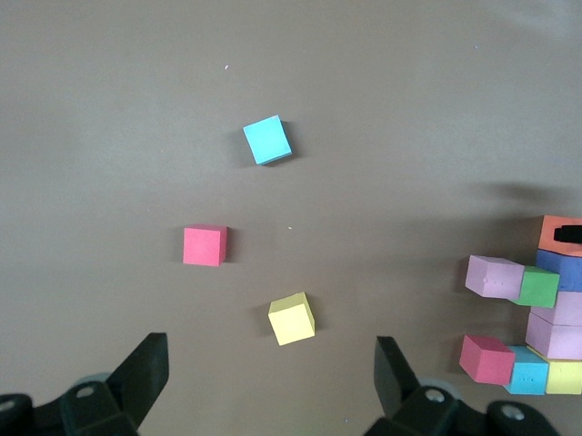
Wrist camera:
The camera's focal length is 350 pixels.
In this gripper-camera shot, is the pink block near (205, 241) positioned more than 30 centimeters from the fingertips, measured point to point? yes
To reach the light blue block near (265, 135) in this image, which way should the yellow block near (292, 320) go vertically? up
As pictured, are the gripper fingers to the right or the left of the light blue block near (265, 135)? right
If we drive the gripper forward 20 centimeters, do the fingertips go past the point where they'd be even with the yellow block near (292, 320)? no
